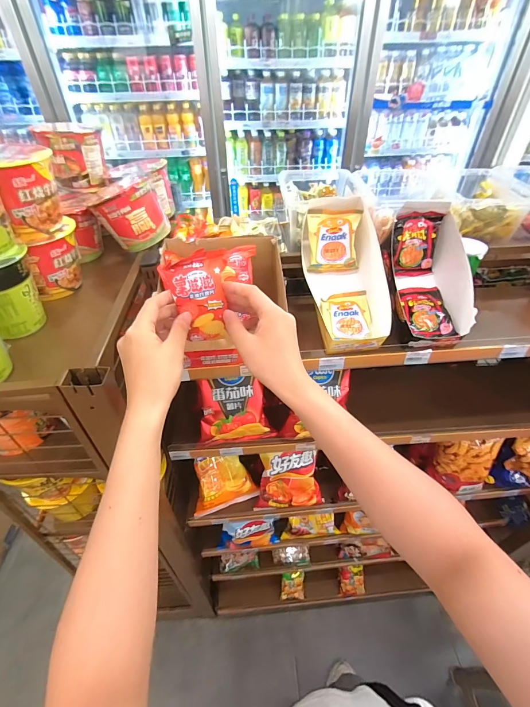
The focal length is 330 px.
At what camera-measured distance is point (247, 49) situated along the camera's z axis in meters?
1.580

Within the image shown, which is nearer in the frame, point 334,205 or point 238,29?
point 334,205

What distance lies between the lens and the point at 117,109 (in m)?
1.711

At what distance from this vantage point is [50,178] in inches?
19.79

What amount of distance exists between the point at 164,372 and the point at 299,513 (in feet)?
1.974

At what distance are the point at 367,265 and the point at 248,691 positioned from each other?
61.64 inches

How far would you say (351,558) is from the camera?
1158mm

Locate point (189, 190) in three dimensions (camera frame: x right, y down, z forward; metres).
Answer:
(-0.470, -1.012, 2.028)

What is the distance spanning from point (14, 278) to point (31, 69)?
5.267ft

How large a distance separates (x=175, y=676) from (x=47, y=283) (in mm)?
1463

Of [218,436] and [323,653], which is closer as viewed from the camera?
[218,436]

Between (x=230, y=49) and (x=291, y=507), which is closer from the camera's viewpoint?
(x=291, y=507)

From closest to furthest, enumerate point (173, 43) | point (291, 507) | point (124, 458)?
point (124, 458) < point (291, 507) < point (173, 43)

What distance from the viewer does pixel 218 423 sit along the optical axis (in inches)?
24.67

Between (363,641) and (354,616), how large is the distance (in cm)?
8.0

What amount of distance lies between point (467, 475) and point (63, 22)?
94.01 inches

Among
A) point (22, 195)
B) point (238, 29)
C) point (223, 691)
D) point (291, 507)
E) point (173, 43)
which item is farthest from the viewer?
point (238, 29)

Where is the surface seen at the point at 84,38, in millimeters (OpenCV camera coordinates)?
(-847, -1477, 1530)

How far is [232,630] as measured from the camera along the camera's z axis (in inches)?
50.82

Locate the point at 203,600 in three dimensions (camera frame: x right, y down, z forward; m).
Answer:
(-0.206, 0.827, 1.091)

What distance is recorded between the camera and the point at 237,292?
1.236 ft

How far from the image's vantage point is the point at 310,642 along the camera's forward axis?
1.295 m

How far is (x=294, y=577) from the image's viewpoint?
125.8 cm
